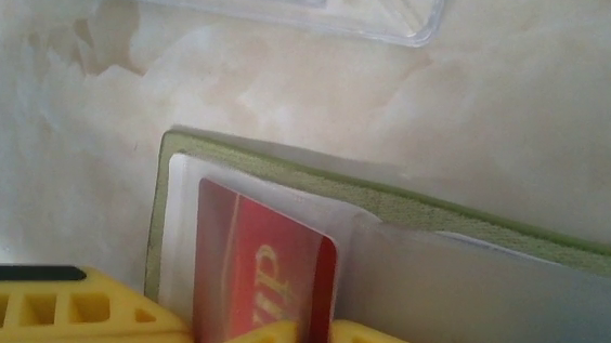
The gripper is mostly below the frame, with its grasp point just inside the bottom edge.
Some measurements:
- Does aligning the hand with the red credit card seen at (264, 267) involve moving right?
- No.
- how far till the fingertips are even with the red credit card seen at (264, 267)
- 0.7 inches.
